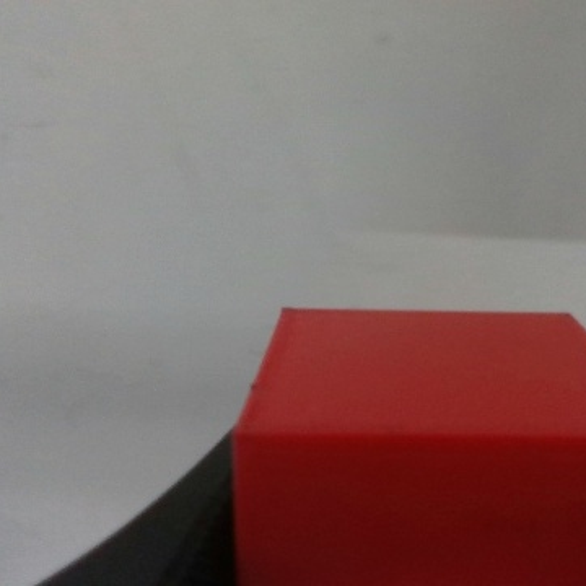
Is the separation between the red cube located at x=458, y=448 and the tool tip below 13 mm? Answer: No.
